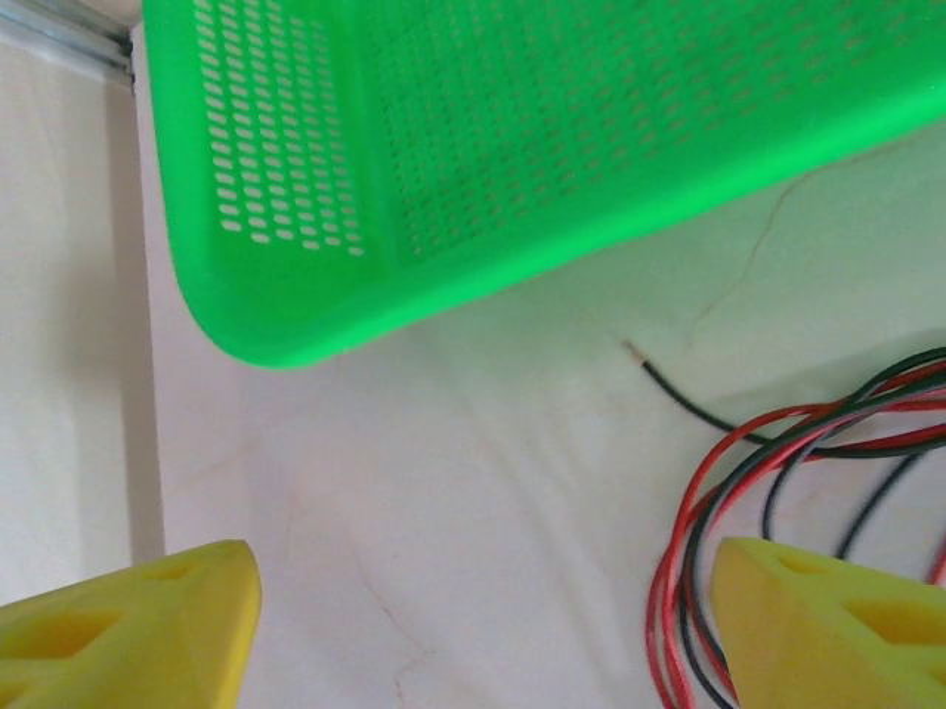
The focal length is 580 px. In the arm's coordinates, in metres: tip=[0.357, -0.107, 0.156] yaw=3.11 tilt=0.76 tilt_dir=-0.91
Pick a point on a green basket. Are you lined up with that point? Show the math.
Green basket: at (379, 161)
Where the gripper would land, going straight down: (683, 481)
Gap right in the picture ≈ -0.139 m
Gap up in the picture ≈ 0.156 m
Picture right, in the arm's axes = (cos(yaw), sin(yaw)) = (cos(3.11), sin(3.11)) = (-1.000, 0.032)
Picture up, in the arm's axes = (-sin(yaw), cos(yaw)) = (-0.032, -1.000)
Move = gap right × picture right + gap up × picture up = -0.139 × (-1.000, 0.032) + 0.156 × (-0.032, -1.000) = (0.134, -0.160) m
Target = tip + move = (0.357, -0.107) + (0.134, -0.160) = (0.491, -0.267) m
Length of the move = √(0.134² + (-0.160)²) = 0.209 m
Lined up (within 0.02 m)? 0.209 ≥ 0.02, so no
